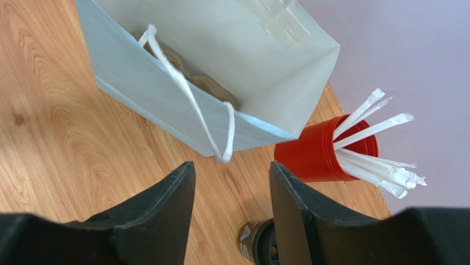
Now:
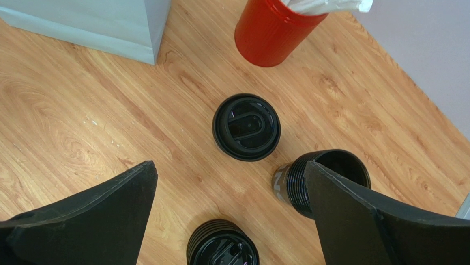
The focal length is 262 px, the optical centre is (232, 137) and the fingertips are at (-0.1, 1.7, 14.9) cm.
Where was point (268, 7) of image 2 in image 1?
[323, 153]
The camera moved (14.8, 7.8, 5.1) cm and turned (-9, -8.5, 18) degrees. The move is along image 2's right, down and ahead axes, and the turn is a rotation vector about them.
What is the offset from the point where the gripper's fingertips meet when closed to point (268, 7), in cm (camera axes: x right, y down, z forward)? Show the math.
In image 1: (323, 153)
Lens distortion: small
With the camera's turn undone = (323, 153) rotated by (9, 8.5, -18) degrees = (364, 74)
Shift in x = 364 - 268 = 96 px
Pixels from centre = 364 - 232 = 132 px
Depth = (focal length * move right - pixels from centre * move ahead) / shift = (262 * 14.8 - 132 * 5.1) / 96 = (3877.6 - 673.2) / 96 = 3204.4 / 96 = 33.4 cm
Right of the camera = (x - centre x) * depth / focal length = (268 - 232) * 33.4 / 262 = 4.6 cm
Down from the camera = (y - centre y) * depth / focal length = (7 - 137) * 33.4 / 262 = -16.6 cm
From the fingertips = (right, down, depth) - fingertips = (4.6, -16.6, 33.4) - (-0.1, 1.7, 14.9) = (4.7, -18.3, 18.5) cm
If I closed now, would that point be between the fingertips? no
